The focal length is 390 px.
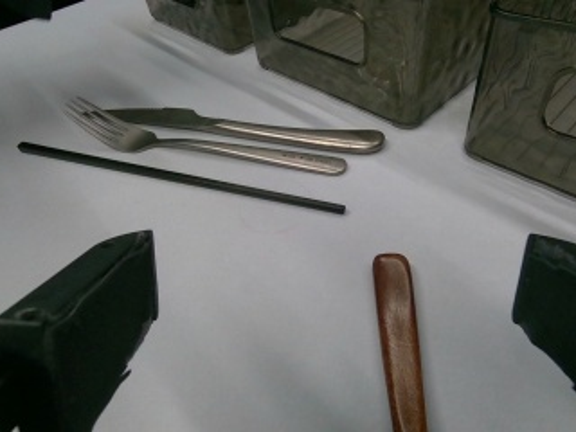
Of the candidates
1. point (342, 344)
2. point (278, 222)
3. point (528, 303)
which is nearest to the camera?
point (528, 303)

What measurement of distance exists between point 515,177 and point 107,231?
217 mm

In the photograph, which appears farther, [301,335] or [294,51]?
[294,51]

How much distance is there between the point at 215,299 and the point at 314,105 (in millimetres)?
153

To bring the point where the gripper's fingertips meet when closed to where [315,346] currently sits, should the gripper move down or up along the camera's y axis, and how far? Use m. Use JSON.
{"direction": "down", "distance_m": 0.045}

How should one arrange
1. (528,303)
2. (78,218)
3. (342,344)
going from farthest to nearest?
1. (78,218)
2. (342,344)
3. (528,303)

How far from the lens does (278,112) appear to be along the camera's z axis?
26.7 cm

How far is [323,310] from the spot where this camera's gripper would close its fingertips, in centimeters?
6.1

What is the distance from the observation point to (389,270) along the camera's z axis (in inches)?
6.44

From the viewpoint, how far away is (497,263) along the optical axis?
0.165 metres

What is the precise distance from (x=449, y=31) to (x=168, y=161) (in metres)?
0.179

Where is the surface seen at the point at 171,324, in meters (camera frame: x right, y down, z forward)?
(-0.050, 0.047, 0.170)

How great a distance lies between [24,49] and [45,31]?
0.141 feet

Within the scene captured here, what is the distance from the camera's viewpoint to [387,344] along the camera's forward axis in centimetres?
14.6

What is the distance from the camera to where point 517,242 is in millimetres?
170

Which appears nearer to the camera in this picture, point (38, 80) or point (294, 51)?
point (294, 51)

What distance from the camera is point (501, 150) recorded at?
19.5cm

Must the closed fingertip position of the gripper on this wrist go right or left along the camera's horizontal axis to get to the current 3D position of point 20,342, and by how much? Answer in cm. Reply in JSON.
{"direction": "left", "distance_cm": 4.9}

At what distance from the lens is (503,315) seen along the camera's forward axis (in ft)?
0.489

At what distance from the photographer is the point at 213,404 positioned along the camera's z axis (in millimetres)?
145

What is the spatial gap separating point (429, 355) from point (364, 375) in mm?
25

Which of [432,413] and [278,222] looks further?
[278,222]

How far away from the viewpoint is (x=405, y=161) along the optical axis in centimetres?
21.6

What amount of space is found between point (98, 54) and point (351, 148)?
0.293m

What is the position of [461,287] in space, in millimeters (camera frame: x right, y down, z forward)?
(72, 29, 160)

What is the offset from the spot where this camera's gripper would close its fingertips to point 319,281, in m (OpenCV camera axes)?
(0.003, 0.022, 0.061)

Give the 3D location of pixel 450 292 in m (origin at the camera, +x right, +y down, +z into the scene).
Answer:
(0.067, 0.031, 0.159)
